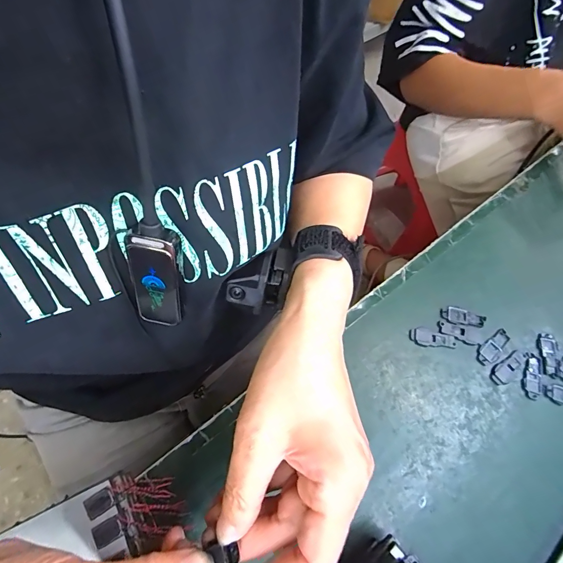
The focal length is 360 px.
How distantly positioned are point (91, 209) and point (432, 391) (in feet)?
0.956

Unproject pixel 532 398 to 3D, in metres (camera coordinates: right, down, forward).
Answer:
(0.216, 0.101, 0.313)

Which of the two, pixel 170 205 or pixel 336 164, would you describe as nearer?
pixel 170 205

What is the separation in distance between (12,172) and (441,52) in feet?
1.899

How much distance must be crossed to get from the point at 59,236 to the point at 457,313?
0.322 meters

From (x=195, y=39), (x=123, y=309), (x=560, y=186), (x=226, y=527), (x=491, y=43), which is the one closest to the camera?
(x=195, y=39)

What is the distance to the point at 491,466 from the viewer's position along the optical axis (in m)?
0.290

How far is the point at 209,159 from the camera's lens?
0.184m

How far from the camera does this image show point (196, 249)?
8.08 inches

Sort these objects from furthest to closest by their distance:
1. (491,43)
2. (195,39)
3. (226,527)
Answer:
(491,43)
(226,527)
(195,39)

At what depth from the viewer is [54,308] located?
0.649 feet

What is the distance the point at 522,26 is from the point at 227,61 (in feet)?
1.935

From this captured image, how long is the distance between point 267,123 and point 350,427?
0.553 ft

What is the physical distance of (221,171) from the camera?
19.1cm

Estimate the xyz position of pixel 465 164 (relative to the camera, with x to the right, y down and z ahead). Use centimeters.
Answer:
(33.6, -21.4, 66.6)

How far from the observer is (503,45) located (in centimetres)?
55.2

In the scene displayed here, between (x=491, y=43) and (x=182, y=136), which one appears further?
(x=491, y=43)

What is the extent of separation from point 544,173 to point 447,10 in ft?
0.887

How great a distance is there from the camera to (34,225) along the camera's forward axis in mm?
163

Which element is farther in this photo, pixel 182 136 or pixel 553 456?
pixel 553 456

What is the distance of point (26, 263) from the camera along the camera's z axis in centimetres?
17.6

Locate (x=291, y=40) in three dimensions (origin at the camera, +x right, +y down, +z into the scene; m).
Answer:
(0.005, -0.126, 0.189)

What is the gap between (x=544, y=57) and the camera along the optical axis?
0.552 m
